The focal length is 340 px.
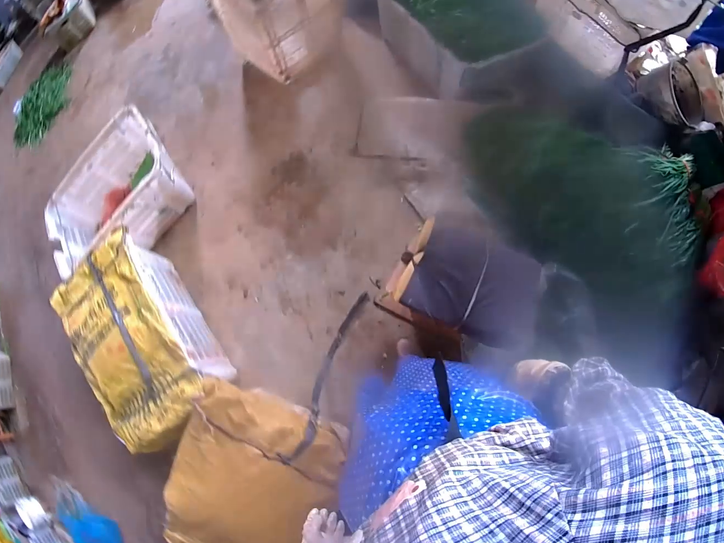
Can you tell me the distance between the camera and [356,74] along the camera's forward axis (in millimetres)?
1340

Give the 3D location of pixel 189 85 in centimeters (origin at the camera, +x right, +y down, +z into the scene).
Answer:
(-92.0, -95.8, 141.6)

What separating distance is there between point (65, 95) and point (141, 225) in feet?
5.858

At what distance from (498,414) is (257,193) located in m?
1.214

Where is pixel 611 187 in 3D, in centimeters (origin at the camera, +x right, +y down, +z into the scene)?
(74.9, -23.3, 78.6)

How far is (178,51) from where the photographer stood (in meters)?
1.445

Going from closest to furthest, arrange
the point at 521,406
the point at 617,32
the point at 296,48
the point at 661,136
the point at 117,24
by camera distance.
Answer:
the point at 521,406, the point at 617,32, the point at 661,136, the point at 296,48, the point at 117,24

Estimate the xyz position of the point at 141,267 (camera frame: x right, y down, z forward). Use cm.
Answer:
(-73.4, 0.2, 95.8)

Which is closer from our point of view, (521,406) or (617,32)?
(521,406)

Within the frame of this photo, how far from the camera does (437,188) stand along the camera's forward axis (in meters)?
1.262

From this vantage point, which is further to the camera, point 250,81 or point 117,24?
point 117,24

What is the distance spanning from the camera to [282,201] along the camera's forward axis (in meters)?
1.308

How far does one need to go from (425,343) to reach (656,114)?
124.7 centimetres

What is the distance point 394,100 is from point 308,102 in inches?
15.00

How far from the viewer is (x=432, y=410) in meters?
0.435

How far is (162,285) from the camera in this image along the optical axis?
1.047 meters

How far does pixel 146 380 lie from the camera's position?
876 mm

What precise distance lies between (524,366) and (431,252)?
0.517 meters

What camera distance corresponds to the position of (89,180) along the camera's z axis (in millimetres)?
1137

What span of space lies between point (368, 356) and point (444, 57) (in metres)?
1.138

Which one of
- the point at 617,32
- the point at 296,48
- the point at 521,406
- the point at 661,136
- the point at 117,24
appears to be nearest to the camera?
the point at 521,406

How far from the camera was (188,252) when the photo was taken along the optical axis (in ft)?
4.370

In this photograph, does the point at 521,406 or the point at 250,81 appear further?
the point at 250,81
